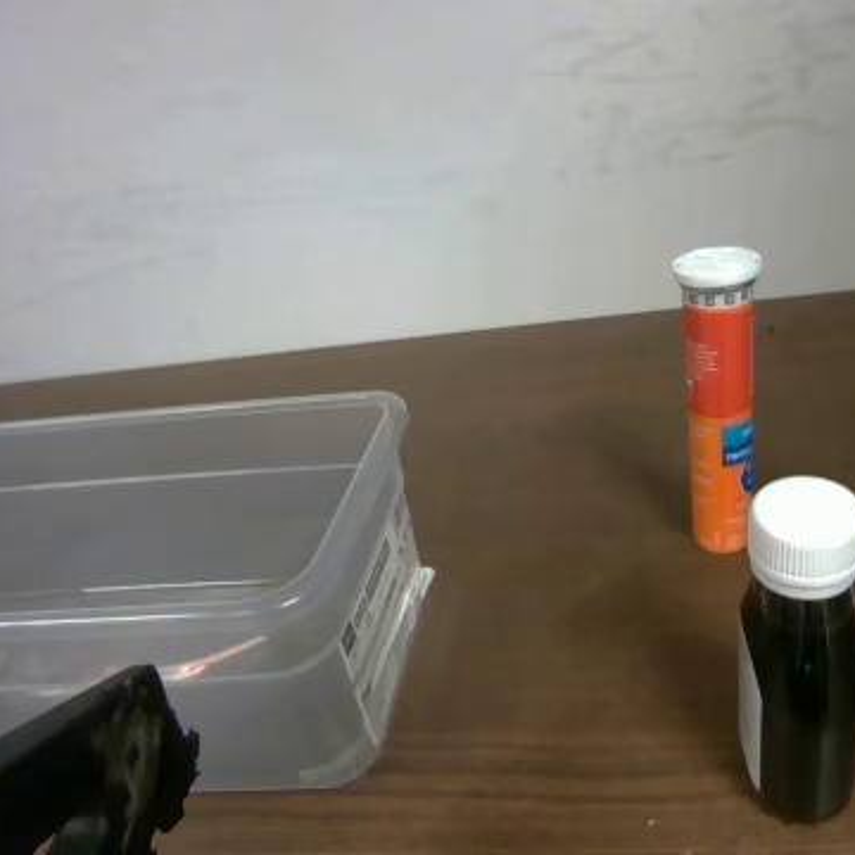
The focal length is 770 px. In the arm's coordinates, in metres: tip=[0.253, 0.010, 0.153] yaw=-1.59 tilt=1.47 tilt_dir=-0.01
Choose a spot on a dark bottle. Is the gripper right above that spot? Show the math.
Dark bottle: pixel (801, 666)
Where the gripper would land: below the picture
Offset right in the picture ≈ 0.059 m
Offset up in the picture ≈ 0.087 m
Picture right, in the arm's axes = (cos(yaw), sin(yaw)) = (cos(-1.59), sin(-1.59)) = (-0.019, -1.000)
Picture up, in the arm's axes = (-sin(yaw), cos(yaw)) = (1.000, -0.019)
Move = offset right × picture right + offset up × picture up = 0.059 × (-0.019, -1.000) + 0.087 × (1.000, -0.019) = (0.086, -0.061) m
Goal = tip + move = (0.253, 0.010) + (0.086, -0.061) = (0.339, -0.051) m
Distance to move = √(0.086² + (-0.061)²) = 0.105 m
Lined up (within 0.02 m)? 0.105 ≥ 0.02, so no
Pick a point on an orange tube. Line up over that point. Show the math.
Orange tube: pixel (713, 271)
Where the gripper would land: below the picture
Offset right in the picture ≈ 0.062 m
Offset up in the picture ≈ 0.220 m
Picture right, in the arm's axes = (cos(yaw), sin(yaw)) = (cos(-1.59), sin(-1.59)) = (-0.019, -1.000)
Picture up, in the arm's axes = (-sin(yaw), cos(yaw)) = (1.000, -0.019)
Move = offset right × picture right + offset up × picture up = 0.062 × (-0.019, -1.000) + 0.220 × (1.000, -0.019) = (0.219, -0.066) m
Goal = tip + move = (0.253, 0.010) + (0.219, -0.066) = (0.472, -0.056) m
Distance to move = √(0.219² + (-0.066)²) = 0.229 m
Already lined up (within 0.02 m)? 0.229 ≥ 0.02, so no
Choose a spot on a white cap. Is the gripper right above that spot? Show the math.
White cap: pixel (808, 530)
Where the gripper would land: below the picture
Offset right in the picture ≈ 0.062 m
Offset up in the picture ≈ 0.095 m
Picture right, in the arm's axes = (cos(yaw), sin(yaw)) = (cos(-1.59), sin(-1.59)) = (-0.019, -1.000)
Picture up, in the arm's axes = (-sin(yaw), cos(yaw)) = (1.000, -0.019)
Move = offset right × picture right + offset up × picture up = 0.062 × (-0.019, -1.000) + 0.095 × (1.000, -0.019) = (0.094, -0.064) m
Goal = tip + move = (0.253, 0.010) + (0.094, -0.064) = (0.347, -0.054) m
Distance to move = √(0.094² + (-0.064)²) = 0.114 m
Lined up (within 0.02 m)? 0.114 ≥ 0.02, so no
